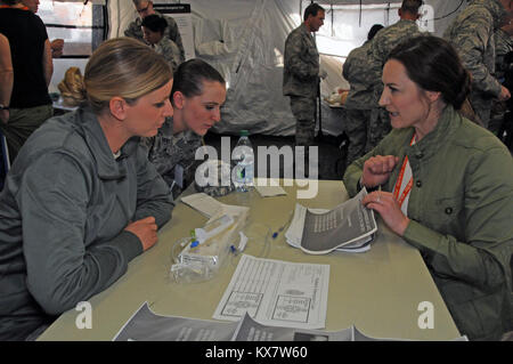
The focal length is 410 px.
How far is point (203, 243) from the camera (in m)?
1.187
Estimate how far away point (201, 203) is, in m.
1.670
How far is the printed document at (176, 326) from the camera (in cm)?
90.6
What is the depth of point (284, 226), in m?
1.453
